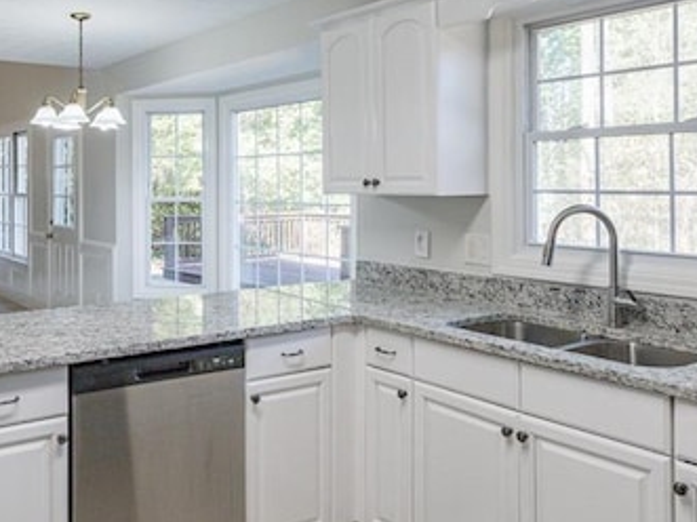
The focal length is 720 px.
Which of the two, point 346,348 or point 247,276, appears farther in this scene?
point 247,276

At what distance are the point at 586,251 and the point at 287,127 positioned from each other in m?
2.45

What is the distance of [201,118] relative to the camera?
17.5 ft

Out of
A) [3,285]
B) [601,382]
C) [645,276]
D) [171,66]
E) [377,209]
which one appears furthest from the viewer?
[3,285]

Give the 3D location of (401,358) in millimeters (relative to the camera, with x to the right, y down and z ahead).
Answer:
(168, 333, 2594)

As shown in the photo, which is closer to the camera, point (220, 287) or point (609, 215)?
point (609, 215)

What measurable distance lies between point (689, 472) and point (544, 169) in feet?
4.37

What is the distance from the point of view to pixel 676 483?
76.1 inches

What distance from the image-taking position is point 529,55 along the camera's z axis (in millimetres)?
2915

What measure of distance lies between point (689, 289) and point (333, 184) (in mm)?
1407

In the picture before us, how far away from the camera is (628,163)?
2712 millimetres

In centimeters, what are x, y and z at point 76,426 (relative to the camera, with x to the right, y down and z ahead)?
(-79, 48, 202)

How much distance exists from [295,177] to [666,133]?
2.49 meters

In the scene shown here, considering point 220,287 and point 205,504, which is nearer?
point 205,504

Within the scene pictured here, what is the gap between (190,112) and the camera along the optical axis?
5366 mm

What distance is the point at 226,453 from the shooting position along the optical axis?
239cm

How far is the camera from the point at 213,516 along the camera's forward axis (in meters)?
2.37

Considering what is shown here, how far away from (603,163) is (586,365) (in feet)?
3.23

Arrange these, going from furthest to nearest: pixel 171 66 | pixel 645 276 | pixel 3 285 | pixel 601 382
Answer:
pixel 3 285 > pixel 171 66 > pixel 645 276 > pixel 601 382

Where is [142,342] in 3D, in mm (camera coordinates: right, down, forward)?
(-633, 248, 2152)

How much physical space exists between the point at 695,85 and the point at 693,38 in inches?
5.9

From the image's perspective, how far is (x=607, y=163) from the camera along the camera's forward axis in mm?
2764

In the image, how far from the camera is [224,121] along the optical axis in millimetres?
5248
